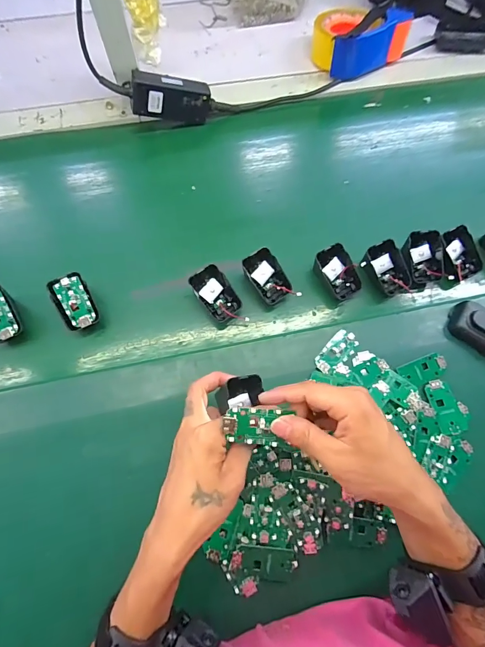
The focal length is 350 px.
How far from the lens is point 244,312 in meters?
0.470

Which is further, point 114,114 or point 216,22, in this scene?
point 216,22

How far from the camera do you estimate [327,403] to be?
27.4 centimetres

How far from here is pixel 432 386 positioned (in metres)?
0.427

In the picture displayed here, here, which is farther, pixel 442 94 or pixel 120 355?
pixel 442 94

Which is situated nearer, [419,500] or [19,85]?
[419,500]

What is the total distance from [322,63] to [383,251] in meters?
0.379

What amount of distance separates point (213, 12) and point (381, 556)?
0.922 m

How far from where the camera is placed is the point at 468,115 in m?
0.618

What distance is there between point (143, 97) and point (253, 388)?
0.454 m

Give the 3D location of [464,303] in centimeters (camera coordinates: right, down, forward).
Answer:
(29.0, -2.5, 45.2)

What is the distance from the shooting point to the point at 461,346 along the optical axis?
44.2 centimetres

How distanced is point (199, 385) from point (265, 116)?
0.481 metres

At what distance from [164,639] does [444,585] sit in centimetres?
23.0

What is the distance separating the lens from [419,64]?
620 millimetres

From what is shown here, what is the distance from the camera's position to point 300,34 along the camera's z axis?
0.636 metres

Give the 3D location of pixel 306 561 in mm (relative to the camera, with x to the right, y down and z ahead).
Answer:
(68, 253, 371)

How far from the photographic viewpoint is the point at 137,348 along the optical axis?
44.6cm

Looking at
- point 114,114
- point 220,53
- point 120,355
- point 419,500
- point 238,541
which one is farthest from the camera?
point 220,53

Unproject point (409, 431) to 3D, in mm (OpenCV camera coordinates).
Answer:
(196, 126, 406)

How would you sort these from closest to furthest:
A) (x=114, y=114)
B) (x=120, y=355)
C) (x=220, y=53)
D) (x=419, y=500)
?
1. (x=419, y=500)
2. (x=120, y=355)
3. (x=114, y=114)
4. (x=220, y=53)

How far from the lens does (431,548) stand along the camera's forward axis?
278 millimetres
